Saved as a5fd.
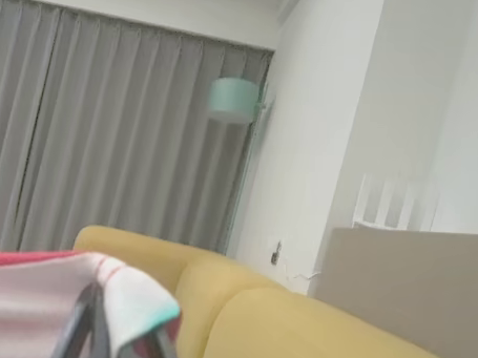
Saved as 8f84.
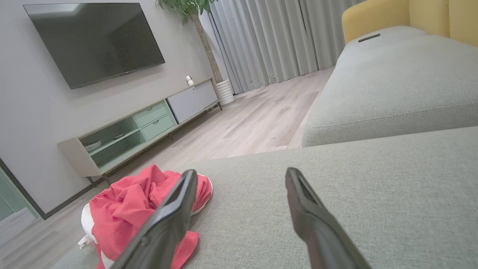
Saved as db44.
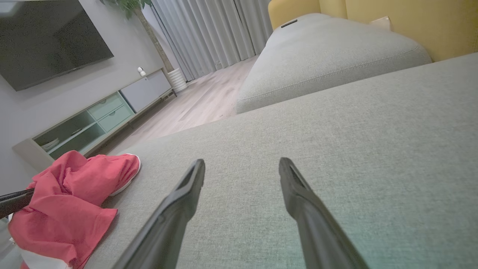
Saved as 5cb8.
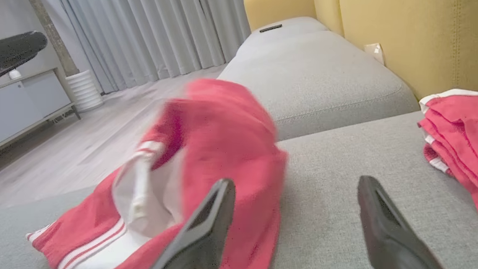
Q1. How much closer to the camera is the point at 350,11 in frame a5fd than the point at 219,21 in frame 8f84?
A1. 1.74 meters.

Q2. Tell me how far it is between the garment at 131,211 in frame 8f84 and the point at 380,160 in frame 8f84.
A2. 0.34 meters.

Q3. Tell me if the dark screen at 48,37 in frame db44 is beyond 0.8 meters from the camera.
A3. Yes.

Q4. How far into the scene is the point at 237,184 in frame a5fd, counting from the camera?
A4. 3.74 meters.

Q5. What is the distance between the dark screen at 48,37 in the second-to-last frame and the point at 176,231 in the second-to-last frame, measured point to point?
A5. 2.84 meters.

